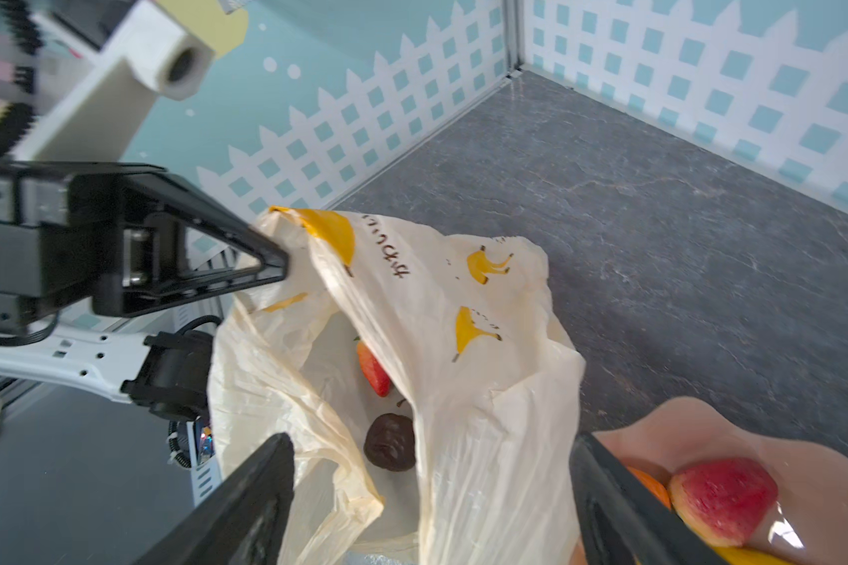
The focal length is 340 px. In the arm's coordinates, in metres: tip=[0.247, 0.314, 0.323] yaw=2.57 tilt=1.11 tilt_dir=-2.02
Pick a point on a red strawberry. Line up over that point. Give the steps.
Red strawberry: pixel (377, 383)
Spot straight below the gripper: (475, 487)
Error right in the picture ≈ -0.135 m
Error up in the picture ≈ 0.117 m
Picture right, in the arm's axes = (cos(yaw), sin(yaw)) = (cos(2.57), sin(2.57)) = (-0.841, 0.541)
Picture up, in the arm's axes = (-sin(yaw), cos(yaw)) = (-0.541, -0.841)
Move = error right × picture right + error up × picture up = -0.135 × (-0.841, 0.541) + 0.117 × (-0.541, -0.841) = (0.050, -0.171) m
Target = tip + move = (0.247, 0.314) + (0.050, -0.171) = (0.297, 0.143) m
Length of the move = √(0.050² + (-0.171)²) = 0.178 m
Already lined up (within 0.02 m)? 0.178 ≥ 0.02, so no
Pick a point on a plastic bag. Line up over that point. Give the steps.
Plastic bag: pixel (444, 302)
Spot straight below the gripper: (475, 487)
Error right in the picture ≈ -0.010 m
Error up in the picture ≈ 0.096 m
Picture right, in the arm's axes = (cos(yaw), sin(yaw)) = (cos(2.57), sin(2.57)) = (-0.841, 0.541)
Picture up, in the arm's axes = (-sin(yaw), cos(yaw)) = (-0.541, -0.841)
Move = error right × picture right + error up × picture up = -0.010 × (-0.841, 0.541) + 0.096 × (-0.541, -0.841) = (-0.044, -0.086) m
Target = tip + move = (0.247, 0.314) + (-0.044, -0.086) = (0.203, 0.228) m
Length of the move = √((-0.044)² + (-0.086)²) = 0.097 m
Already lined up (within 0.02 m)? 0.097 ≥ 0.02, so no
